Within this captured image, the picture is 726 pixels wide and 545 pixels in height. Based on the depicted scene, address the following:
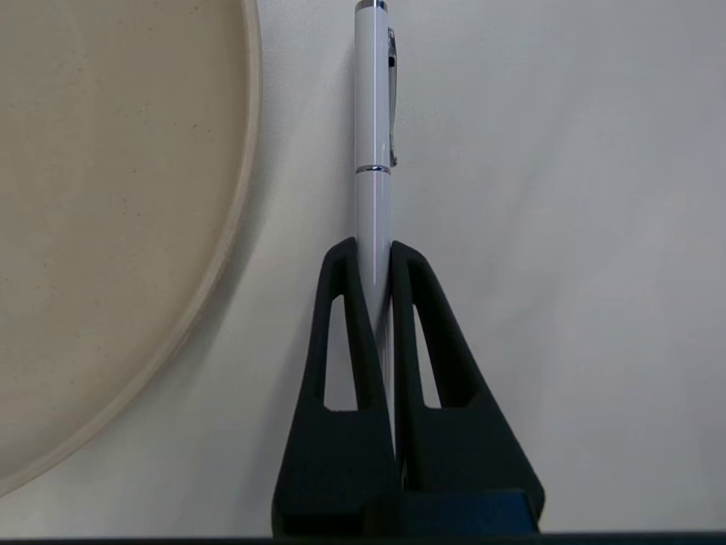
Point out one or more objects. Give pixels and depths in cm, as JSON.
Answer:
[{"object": "pen", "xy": [371, 113], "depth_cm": 12.2}]

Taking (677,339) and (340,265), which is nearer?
(340,265)

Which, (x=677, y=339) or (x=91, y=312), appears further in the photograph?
(x=677, y=339)

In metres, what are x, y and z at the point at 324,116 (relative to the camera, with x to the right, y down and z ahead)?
(-0.011, -0.046, 0.144)

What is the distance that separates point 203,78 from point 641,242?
0.151 m

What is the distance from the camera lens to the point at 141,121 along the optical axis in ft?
0.416

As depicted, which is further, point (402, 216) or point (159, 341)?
point (402, 216)

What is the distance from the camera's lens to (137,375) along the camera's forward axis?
4.52 inches

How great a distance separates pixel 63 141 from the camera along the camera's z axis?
0.125 meters

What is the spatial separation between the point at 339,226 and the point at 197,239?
0.140 ft

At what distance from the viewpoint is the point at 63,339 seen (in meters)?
0.126

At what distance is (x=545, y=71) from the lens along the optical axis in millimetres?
158

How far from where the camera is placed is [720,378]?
0.185 meters

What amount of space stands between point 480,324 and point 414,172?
54mm

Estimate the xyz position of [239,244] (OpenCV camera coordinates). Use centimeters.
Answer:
(-3.7, -0.8, 14.2)

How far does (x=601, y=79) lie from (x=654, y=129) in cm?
2.6

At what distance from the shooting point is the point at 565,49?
159 mm

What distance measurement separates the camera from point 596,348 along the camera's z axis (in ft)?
0.564
